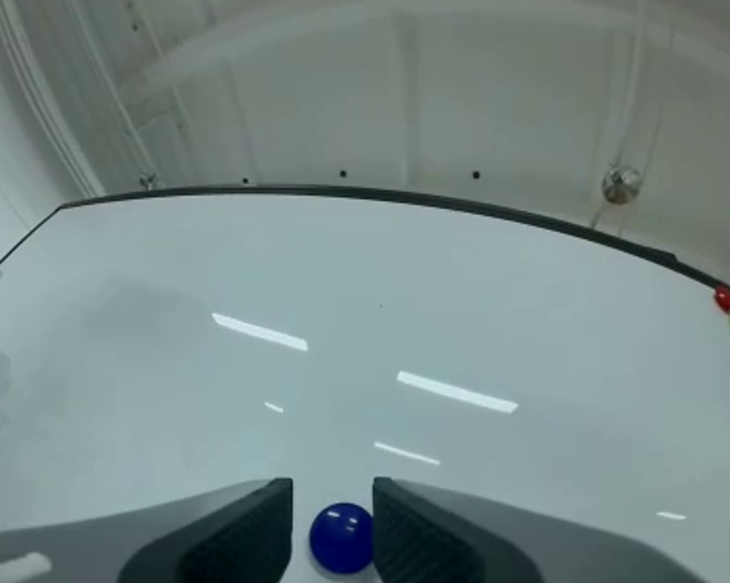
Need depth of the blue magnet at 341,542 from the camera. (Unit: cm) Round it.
9
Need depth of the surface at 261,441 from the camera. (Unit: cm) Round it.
13
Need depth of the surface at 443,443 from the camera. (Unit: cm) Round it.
13
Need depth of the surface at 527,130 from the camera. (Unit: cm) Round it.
182
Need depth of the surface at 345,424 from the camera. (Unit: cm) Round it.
13
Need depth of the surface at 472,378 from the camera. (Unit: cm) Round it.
15
